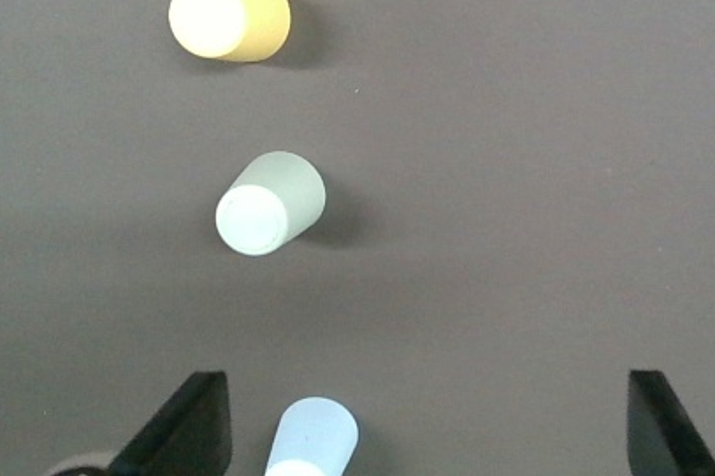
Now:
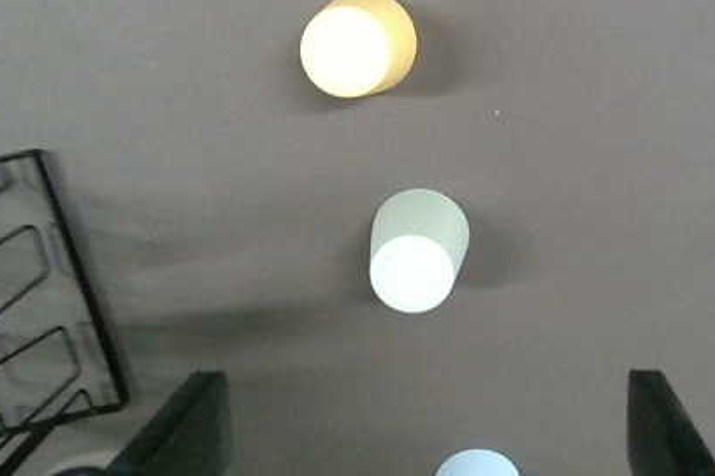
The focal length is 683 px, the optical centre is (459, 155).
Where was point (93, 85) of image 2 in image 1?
[4, 27]
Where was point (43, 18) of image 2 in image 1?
out of view
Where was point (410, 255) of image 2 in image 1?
[250, 203]
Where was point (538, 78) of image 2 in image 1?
[396, 63]
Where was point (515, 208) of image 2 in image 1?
[369, 178]
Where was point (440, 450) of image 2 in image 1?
[288, 395]
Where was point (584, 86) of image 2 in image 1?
[437, 75]
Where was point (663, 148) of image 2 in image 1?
[504, 138]
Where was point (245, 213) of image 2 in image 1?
[128, 157]
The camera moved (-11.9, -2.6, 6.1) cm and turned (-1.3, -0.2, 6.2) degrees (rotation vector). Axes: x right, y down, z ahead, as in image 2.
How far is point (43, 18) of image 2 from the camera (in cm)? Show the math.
In image 1: out of view, so can't triangulate
Estimated depth ~ 49.6 cm
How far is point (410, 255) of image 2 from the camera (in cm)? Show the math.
In image 1: (250, 203)
Lens distortion: small
Without the rotation = (250, 203) rotated by (1.3, 0.2, -6.2) degrees = (259, 210)
Shift in x = 259 - 410 = -151 px
Pixels from centre = 259 - 459 = -200 px
Depth = (focal length * move right - pixels from centre * move ahead) / shift = (683 * (-11.9) - (-200) * 6.1) / (-151) = (-8127.7 - (-1220)) / (-151) = -6907.7 / (-151) = 45.7 cm
